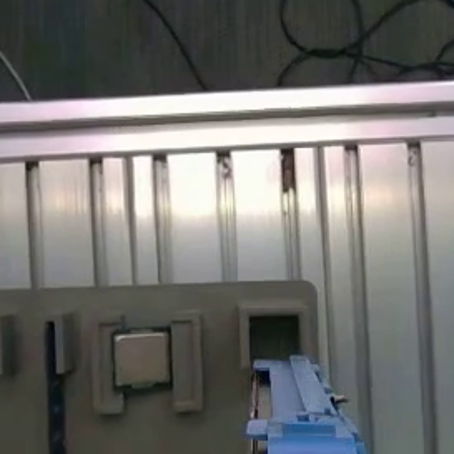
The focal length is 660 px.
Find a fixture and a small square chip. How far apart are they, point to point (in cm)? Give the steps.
Fixture: at (34, 421), depth ≈ 39.9 cm
Small square chip: at (140, 360), depth ≈ 39.3 cm
Offset in the image plane ≈ 7.7 cm
Depth offset = 39.9 - 39.3 = 0.6 cm
Distance = √(offset in the image plane² + depth offset²) = √(7.7² + 0.6²) = 7.7 cm
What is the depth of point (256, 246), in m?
0.414
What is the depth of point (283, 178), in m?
0.417
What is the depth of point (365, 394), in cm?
41.5
